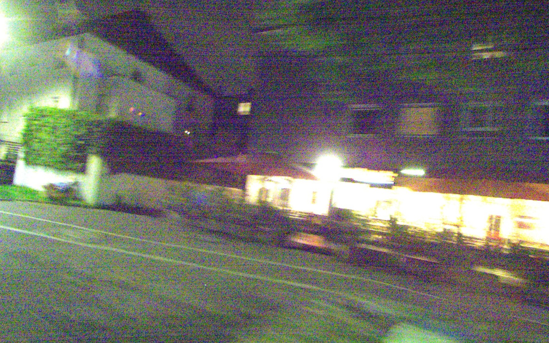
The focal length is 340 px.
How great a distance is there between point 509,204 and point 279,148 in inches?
473

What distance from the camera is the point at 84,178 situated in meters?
13.3

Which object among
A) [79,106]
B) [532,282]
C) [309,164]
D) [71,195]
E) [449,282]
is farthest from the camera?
[79,106]

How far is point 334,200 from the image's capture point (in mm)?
14773

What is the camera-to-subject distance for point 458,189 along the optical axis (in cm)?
1212

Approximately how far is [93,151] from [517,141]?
15.6 m

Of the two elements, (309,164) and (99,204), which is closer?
(99,204)

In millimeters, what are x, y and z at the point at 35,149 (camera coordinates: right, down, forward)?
(-10223, -891, 14310)

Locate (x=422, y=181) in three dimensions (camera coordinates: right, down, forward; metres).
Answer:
(5.01, 0.34, 11.49)

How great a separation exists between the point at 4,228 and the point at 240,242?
18.3 ft

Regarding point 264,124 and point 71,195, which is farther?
point 264,124

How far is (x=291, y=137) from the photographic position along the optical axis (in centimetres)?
1629

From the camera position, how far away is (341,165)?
48.9 ft

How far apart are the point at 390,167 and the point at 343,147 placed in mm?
2190

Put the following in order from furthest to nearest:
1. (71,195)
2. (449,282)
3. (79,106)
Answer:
1. (79,106)
2. (71,195)
3. (449,282)

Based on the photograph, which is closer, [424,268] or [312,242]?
[424,268]

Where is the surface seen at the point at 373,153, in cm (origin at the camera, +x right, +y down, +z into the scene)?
(417, -72, 1429)

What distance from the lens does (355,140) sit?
1476cm

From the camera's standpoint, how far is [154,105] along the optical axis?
19097 mm

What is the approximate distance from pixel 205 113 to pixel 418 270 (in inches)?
767

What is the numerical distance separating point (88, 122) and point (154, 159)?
298 cm

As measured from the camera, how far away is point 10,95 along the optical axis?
2017 cm

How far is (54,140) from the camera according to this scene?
13935 mm
